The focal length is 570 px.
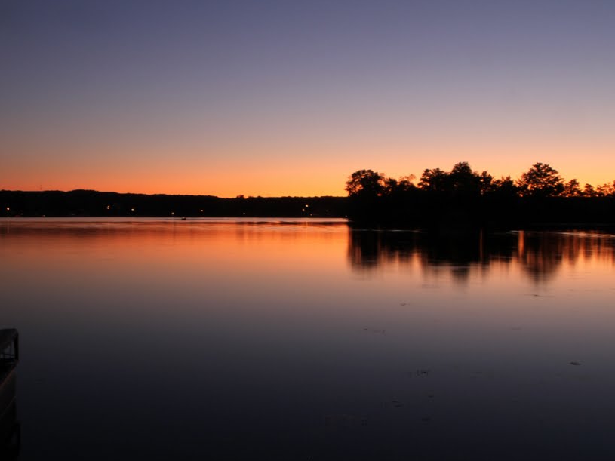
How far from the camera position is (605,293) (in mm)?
22909

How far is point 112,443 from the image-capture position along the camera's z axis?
7.77 m

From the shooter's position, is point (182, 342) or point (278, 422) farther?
point (182, 342)

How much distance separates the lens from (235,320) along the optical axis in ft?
56.0

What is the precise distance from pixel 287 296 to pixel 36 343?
32.4ft

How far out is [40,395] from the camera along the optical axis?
9833mm

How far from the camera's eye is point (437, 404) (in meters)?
9.38

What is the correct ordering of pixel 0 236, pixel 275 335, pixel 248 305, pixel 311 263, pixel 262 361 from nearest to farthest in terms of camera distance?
pixel 262 361
pixel 275 335
pixel 248 305
pixel 311 263
pixel 0 236

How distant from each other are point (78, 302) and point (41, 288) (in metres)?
4.65

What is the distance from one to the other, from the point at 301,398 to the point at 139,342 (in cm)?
585

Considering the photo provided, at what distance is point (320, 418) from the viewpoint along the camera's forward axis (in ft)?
28.6

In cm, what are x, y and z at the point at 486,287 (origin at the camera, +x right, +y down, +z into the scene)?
(774, 245, 2458)

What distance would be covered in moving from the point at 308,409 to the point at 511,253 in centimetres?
3934

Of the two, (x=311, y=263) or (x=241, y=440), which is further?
(x=311, y=263)

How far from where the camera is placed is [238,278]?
92.5 feet

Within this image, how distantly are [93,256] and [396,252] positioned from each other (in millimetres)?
22484

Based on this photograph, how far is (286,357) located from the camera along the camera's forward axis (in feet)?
41.4

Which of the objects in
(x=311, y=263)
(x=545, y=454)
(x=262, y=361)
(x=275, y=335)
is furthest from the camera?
(x=311, y=263)

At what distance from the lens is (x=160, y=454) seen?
742cm

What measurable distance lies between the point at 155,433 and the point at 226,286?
16.9m

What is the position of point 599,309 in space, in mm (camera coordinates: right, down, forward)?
(9835, 2671, 19087)

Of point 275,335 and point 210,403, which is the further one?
point 275,335

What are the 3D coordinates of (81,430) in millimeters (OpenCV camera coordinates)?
(-3254, 2877, 8226)
